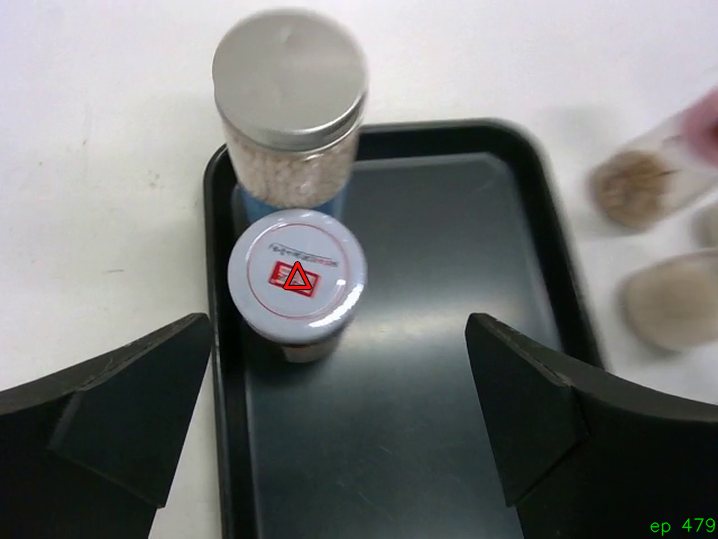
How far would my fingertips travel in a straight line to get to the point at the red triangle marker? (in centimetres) I estimate 5.2 cm.
